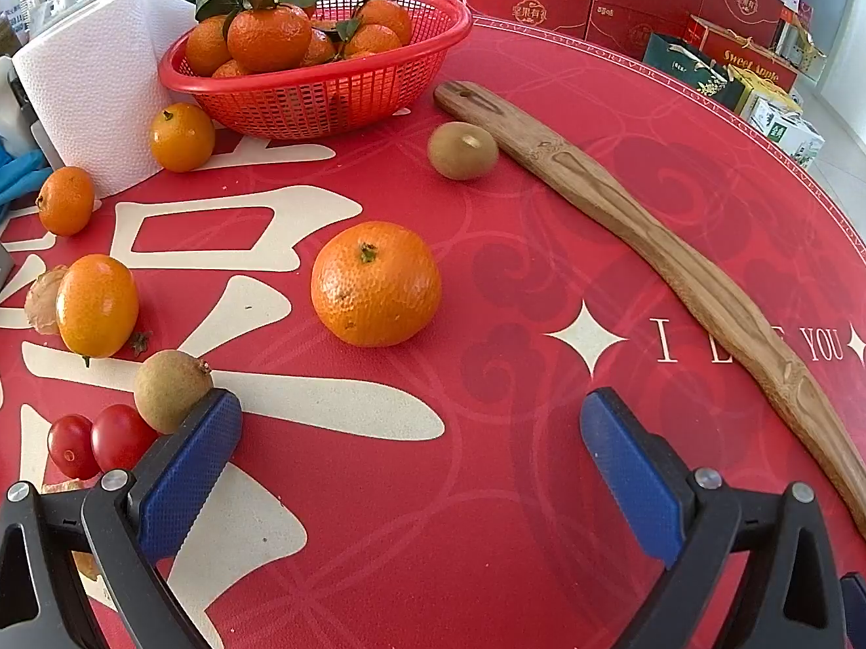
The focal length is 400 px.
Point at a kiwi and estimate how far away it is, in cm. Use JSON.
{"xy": [463, 151], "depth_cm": 15.5}
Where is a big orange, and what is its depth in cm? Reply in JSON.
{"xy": [375, 283], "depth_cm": 10.7}
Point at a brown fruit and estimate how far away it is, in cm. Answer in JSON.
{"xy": [172, 389], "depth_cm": 9.4}
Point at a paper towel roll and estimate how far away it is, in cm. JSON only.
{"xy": [91, 93], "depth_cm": 13.1}
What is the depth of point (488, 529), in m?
0.09
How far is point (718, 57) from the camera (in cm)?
86.6
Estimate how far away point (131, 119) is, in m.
0.15
